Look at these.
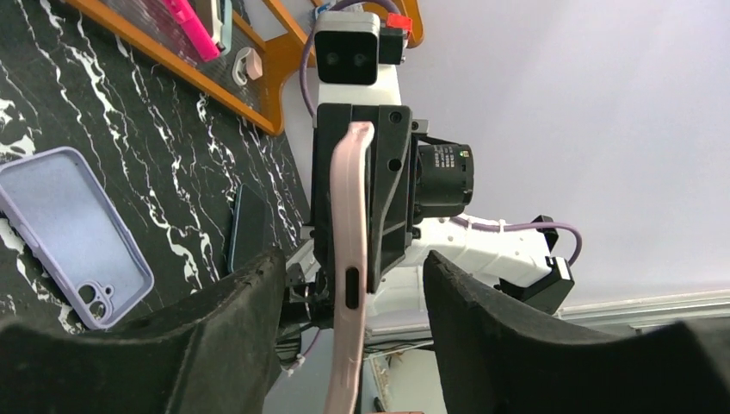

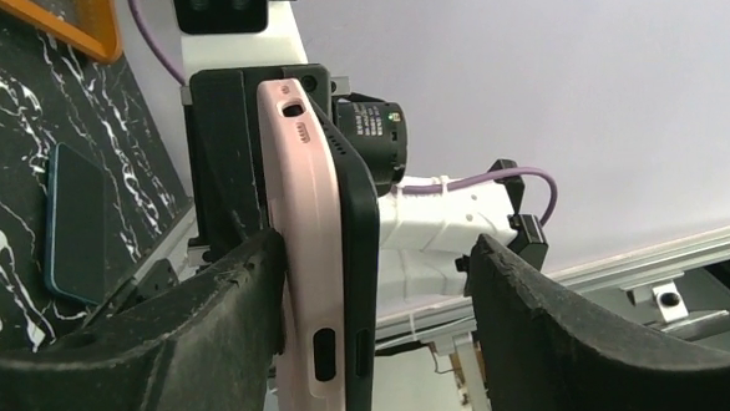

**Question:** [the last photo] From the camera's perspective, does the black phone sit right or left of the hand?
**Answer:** left

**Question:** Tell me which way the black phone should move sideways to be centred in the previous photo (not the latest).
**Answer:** right

